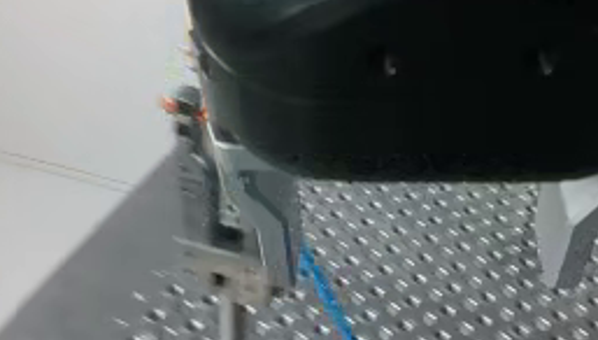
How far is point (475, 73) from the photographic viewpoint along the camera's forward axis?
0.081 meters

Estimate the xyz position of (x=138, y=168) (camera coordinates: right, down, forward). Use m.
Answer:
(-0.345, -0.001, 1.578)

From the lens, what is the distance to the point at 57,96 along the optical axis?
1.545m

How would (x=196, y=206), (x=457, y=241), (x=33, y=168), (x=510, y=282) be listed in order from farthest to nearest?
(x=33, y=168)
(x=457, y=241)
(x=510, y=282)
(x=196, y=206)

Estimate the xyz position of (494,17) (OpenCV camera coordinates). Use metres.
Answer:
(0.021, -0.016, 0.076)

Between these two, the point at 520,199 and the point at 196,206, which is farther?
the point at 520,199

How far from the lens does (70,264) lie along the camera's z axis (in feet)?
1.274

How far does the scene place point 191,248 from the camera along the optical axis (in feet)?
0.709

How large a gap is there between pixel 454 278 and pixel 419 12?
0.339 m

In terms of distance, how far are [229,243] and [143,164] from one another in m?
1.386

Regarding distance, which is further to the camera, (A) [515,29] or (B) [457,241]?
(B) [457,241]

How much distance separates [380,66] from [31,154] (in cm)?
169.2

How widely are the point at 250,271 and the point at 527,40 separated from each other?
0.150m

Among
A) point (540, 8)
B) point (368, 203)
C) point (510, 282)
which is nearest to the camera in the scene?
point (540, 8)

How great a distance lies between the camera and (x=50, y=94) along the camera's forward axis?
5.082 ft

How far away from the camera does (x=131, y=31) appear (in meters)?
1.400

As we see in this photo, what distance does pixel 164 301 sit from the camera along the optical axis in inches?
14.48

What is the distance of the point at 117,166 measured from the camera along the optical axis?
159.6 centimetres

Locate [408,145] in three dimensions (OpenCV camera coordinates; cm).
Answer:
(1.4, -0.3, 8.9)

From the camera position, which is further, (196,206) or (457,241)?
(457,241)

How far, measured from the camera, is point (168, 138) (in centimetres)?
150.6

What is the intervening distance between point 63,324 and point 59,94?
1269 mm

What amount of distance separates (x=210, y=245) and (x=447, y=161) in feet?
0.440
